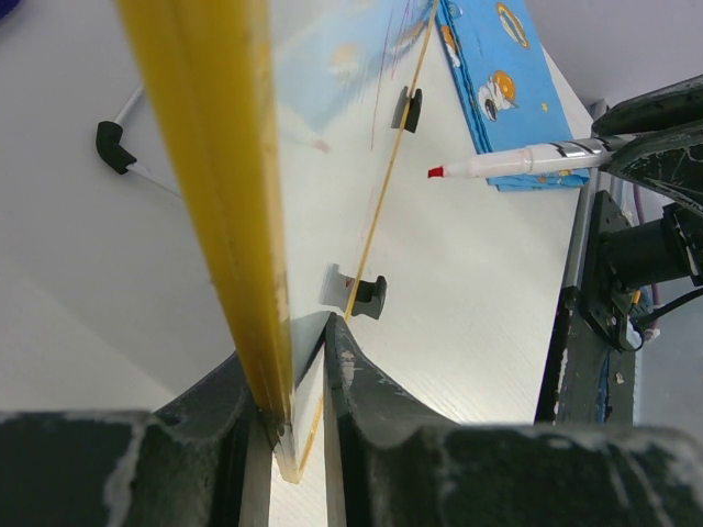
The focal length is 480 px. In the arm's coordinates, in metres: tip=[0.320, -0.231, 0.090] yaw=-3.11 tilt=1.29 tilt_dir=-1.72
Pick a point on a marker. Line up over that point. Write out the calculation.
Marker: at (549, 158)
Going straight down, the gripper lands at: (194, 363)
Gap right in the picture ≈ 0.067 m
Gap up in the picture ≈ 0.055 m
Picture right, in the arm's axes = (cos(yaw), sin(yaw)) = (cos(-3.11), sin(-3.11)) = (-1.000, -0.032)
Picture up, in the arm's axes = (-sin(yaw), cos(yaw)) = (0.032, -1.000)
Move = gap right × picture right + gap up × picture up = 0.067 × (-1.000, -0.032) + 0.055 × (0.032, -1.000) = (-0.065, -0.057) m
New position = tip + move = (0.320, -0.231) + (-0.065, -0.057) = (0.255, -0.288) m
Length of the move = √((-0.065)² + (-0.057)²) = 0.086 m
Lined up before moving (within 0.02 m)? 0.086 ≥ 0.02, so no
